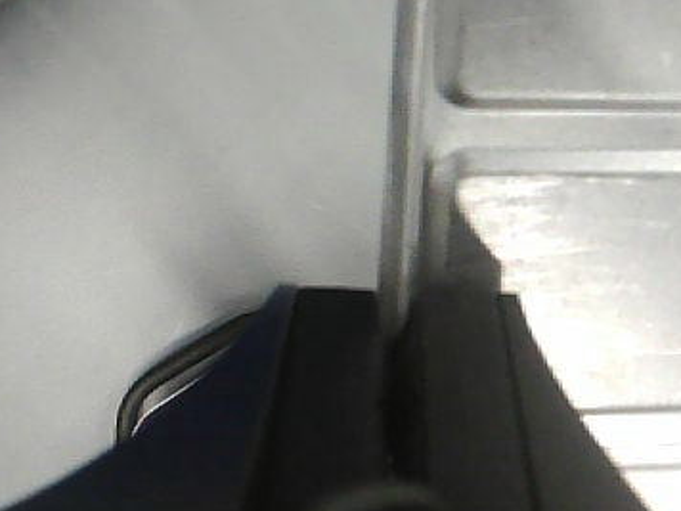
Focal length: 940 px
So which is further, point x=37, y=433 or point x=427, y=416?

Point x=37, y=433 is the more distant one.

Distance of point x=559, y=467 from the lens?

Somewhere near 8.0 centimeters.

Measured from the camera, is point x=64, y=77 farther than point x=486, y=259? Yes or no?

Yes

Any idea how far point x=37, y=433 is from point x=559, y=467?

It's about 97.7 centimeters.

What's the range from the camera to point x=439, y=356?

Depth: 9.6 centimeters.

